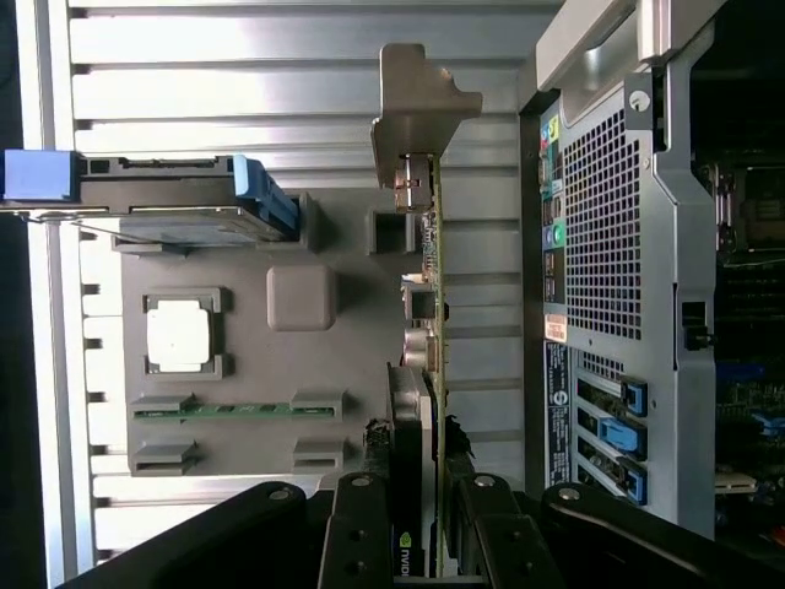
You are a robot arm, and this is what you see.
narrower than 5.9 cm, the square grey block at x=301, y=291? Yes
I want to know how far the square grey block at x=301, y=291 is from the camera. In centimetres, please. Depth: 21 cm.
